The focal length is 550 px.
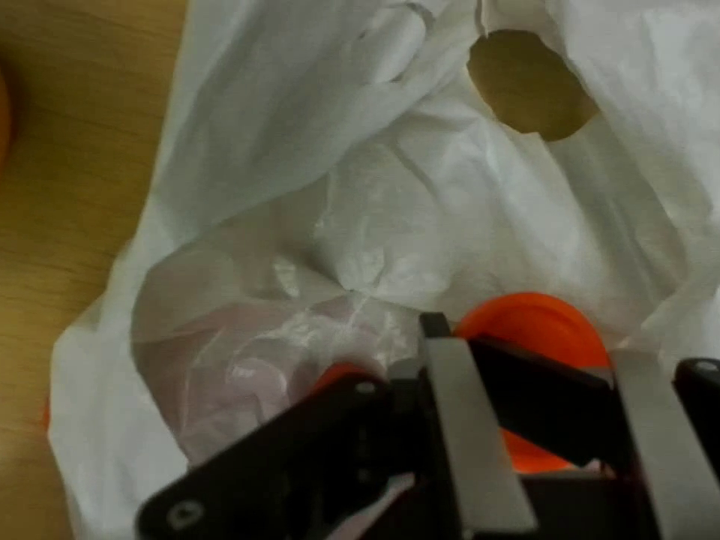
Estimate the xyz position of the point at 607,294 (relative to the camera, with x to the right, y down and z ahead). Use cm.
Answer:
(9.0, 0.9, 20.2)

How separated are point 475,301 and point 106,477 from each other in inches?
5.65

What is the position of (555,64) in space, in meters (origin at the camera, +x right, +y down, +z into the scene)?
(0.075, -0.079, 0.213)

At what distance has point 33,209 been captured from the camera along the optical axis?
0.673 feet

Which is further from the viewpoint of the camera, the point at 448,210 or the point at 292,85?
the point at 448,210

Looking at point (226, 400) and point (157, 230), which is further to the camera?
point (226, 400)

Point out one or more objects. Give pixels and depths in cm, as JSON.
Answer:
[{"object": "orange-red disc", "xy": [540, 319], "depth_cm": 15.6}]

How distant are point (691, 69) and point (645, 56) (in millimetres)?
11

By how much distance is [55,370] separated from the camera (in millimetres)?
190

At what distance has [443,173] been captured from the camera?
190 mm

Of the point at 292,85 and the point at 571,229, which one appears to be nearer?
the point at 292,85

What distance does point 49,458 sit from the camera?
0.227 m

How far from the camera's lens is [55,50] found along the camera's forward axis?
0.638 ft

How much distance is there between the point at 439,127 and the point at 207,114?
0.081 meters

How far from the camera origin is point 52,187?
0.204 meters

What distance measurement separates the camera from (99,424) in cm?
17.5

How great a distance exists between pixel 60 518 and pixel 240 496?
0.647 ft

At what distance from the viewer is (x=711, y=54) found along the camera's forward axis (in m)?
0.137
